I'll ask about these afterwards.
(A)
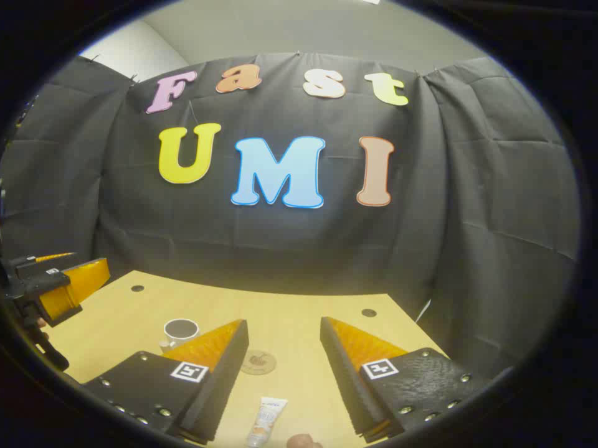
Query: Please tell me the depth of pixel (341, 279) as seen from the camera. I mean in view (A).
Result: 0.760 metres.
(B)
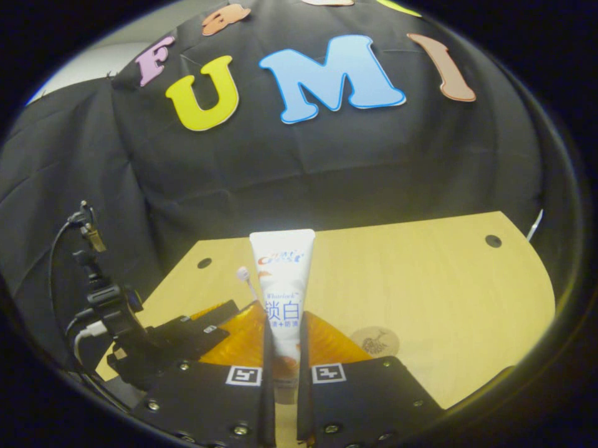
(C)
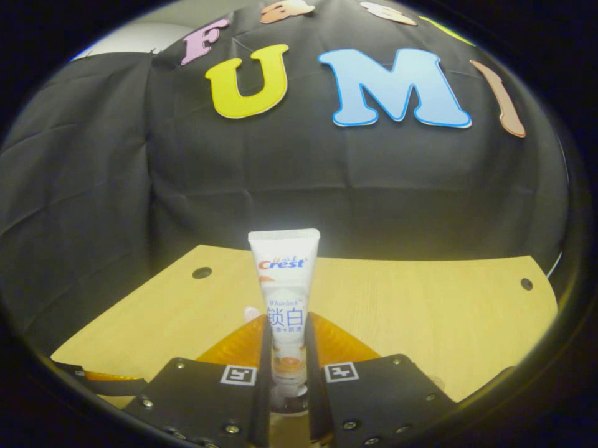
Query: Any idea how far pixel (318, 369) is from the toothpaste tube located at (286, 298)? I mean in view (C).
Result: 0.052 metres.
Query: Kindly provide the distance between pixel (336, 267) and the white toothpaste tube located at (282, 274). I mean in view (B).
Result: 0.354 metres.
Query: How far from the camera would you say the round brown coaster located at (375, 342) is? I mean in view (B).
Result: 0.257 metres.
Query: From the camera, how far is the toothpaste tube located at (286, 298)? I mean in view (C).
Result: 0.111 metres.
